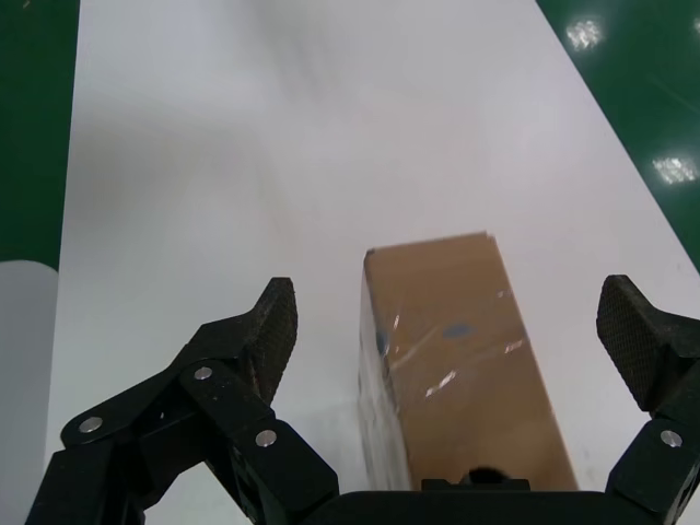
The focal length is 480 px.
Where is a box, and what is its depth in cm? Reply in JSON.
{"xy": [456, 418], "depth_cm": 15.1}
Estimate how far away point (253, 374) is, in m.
0.11
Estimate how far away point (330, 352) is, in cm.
40.2
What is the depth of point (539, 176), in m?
0.50
